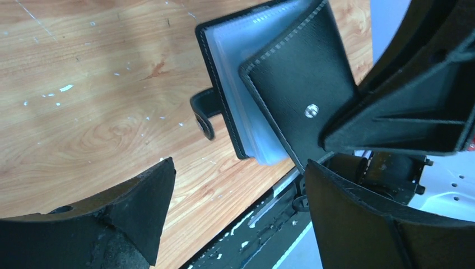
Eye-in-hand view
Q1. Compared with the jaws, is the card holder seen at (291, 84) on the left or the right?
A1. right

Q2. From the fingertips, how far forward (along the gripper axis) is the card holder (cm)? Just the number.
A2. 2.4

